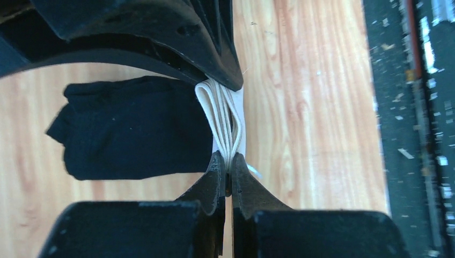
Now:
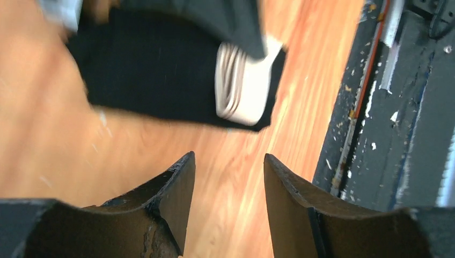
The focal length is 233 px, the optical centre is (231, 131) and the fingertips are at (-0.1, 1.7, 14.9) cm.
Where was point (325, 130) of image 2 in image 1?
[376, 121]
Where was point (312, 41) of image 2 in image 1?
[306, 25]
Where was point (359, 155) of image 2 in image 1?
[446, 128]
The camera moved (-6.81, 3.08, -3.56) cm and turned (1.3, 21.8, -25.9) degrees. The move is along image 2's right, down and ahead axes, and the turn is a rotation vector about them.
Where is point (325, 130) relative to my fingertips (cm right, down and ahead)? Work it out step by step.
In image 1: (376, 121)
Lens distortion: small
Corrected for the turn = (376, 121) rotated by (-1.3, -21.8, 25.9) degrees = (266, 165)
Disparity in x = 266 - 325 = -59 px
Pixels from centre = 266 - 231 = 35 px
Depth = (focal length × move right - pixels from centre × move ahead) / disparity = (233 × (-6.81) - 35 × (-3.56)) / (-59) = (-1586.73 - (-124.6)) / (-59) = -1462.13 / (-59) = 24.8 cm
Right of the camera ≈ 10.1 cm
Down from the camera ≈ 0.0 cm
Offset = (right, down, depth) - fingertips = (10.1, 0.0, 24.8) - (-0.1, 1.7, 14.9) = (10.2, -1.7, 9.9) cm
Between the fingers? no
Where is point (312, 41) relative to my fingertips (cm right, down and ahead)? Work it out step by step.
In image 1: (306, 25)
Lens distortion: small
Corrected for the turn = (306, 25) rotated by (-1.3, -21.8, 25.9) degrees = (251, 60)
Disparity in x = 251 - 312 = -61 px
Pixels from centre = 251 - 231 = 20 px
Depth = (focal length × move right - pixels from centre × move ahead) / disparity = (233 × (-6.81) - 20 × (-3.56)) / (-61) = (-1586.73 - (-71.2)) / (-61) = -1515.53 / (-61) = 24.8 cm
Right of the camera = (x - centre x) × depth / focal length = (312 - 231) × 24.8 / 233 = 8.6 cm
Down from the camera = (y - centre y) × depth / focal length = (41 - 131) × 24.8 / 233 = -9.6 cm
Offset = (right, down, depth) - fingertips = (8.6, -9.6, 24.8) - (-0.1, 1.7, 14.9) = (8.7, -11.3, 9.9) cm
Between the fingers? no
